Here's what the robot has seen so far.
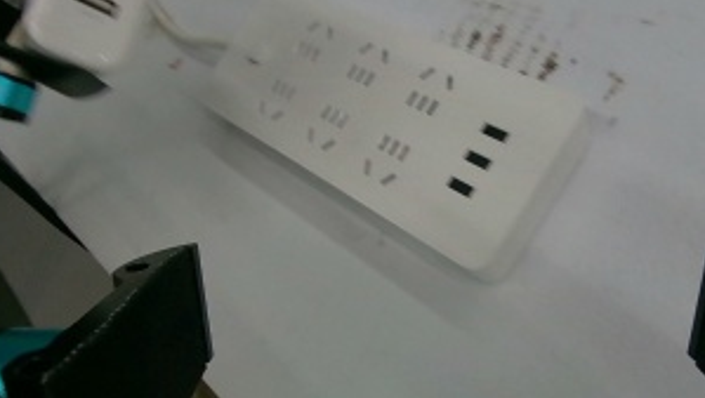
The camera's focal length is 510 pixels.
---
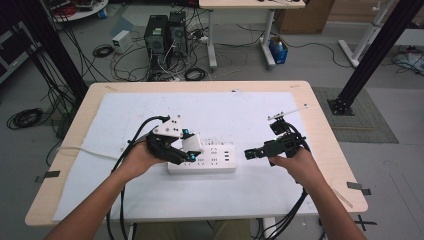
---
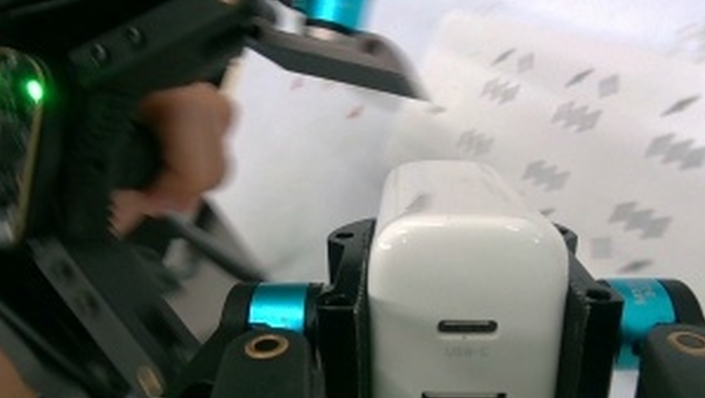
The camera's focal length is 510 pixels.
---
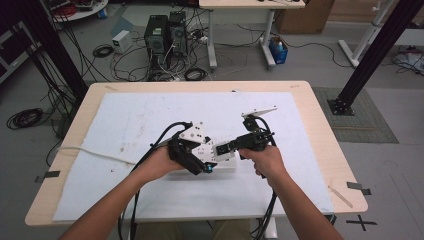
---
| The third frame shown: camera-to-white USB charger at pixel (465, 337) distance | 7.8 centimeters. |
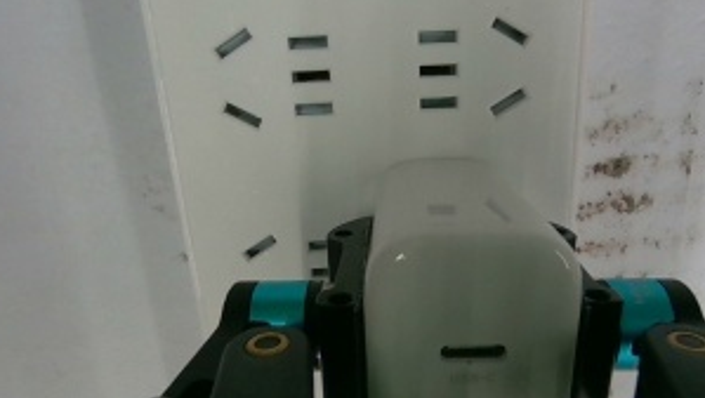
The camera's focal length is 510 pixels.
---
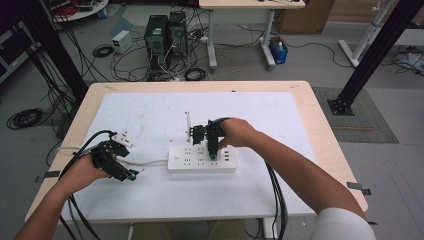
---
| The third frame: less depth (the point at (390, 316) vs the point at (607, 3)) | The point at (390, 316). |
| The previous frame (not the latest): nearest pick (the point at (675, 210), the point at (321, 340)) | The point at (321, 340). |
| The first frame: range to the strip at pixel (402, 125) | 24.4 centimeters. |
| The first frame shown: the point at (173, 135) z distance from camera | 36.9 centimeters. |
